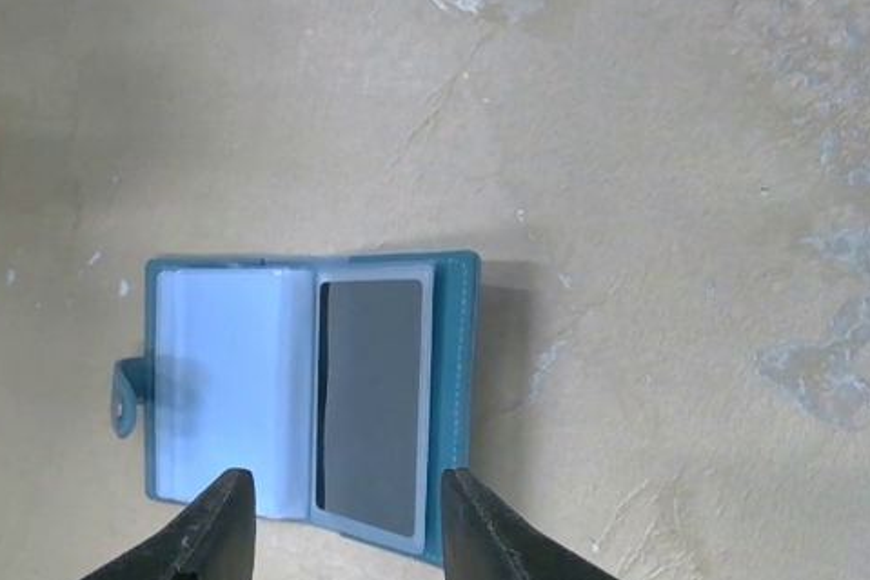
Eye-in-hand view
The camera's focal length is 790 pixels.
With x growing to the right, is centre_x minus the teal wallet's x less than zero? no
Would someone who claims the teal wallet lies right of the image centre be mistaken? yes
